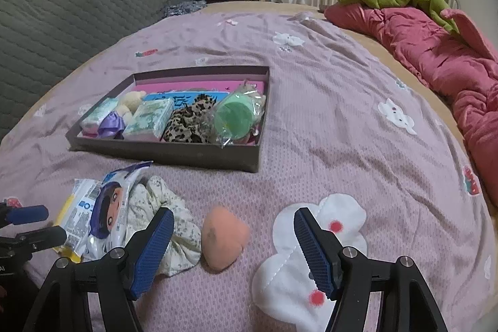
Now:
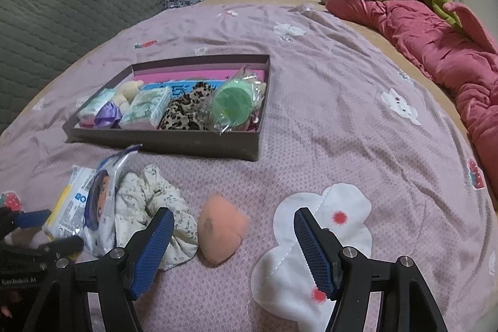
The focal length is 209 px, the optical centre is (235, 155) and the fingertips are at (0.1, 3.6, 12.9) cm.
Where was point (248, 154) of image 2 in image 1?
[248, 166]
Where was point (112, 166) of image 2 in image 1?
[123, 179]
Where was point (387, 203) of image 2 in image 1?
[382, 212]
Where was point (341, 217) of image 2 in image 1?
[337, 226]
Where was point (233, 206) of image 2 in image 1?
[234, 216]
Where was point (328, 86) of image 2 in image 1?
[326, 98]
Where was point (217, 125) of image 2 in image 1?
[218, 138]
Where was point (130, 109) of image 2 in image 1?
[133, 120]
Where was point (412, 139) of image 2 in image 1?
[407, 149]
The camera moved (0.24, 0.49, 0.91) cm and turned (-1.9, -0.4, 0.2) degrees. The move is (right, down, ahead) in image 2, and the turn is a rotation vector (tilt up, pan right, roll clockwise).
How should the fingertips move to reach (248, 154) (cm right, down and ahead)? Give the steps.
Match in image 1: (248, 166)
Lens distortion: small
Without the rotation = (248, 166) rotated by (1.9, 0.4, -0.2) degrees = (249, 159)
Parallax in y = 159 − 154 = 5 px, too small to triangulate
Depth by eye ≈ 20.6 cm
Right of the camera = (x − centre x) × depth ÷ focal length = (248 − 235) × 20.6 ÷ 209 = 1.3 cm
Down from the camera = (y − centre y) × depth ÷ focal length = (154 − 155) × 20.6 ÷ 209 = -0.1 cm
From the fingertips = (right, down, depth) − fingertips = (1.3, -0.1, 20.6) − (0.1, 3.6, 12.9) = (1.2, -3.7, 7.7) cm
Would closing now pinch that exact spot? no
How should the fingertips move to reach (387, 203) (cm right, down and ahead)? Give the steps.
Match in image 1: (382, 212)
Lens distortion: too large to triangulate
Depth by eye ≈ 15.8 cm
Right of the camera ≈ 14.7 cm
Down from the camera ≈ 4.6 cm
From the fingertips = (right, down, depth) − fingertips = (14.7, 4.6, 15.8) − (0.1, 3.6, 12.9) = (14.6, 1.0, 2.9) cm
Would closing now pinch that exact spot? no
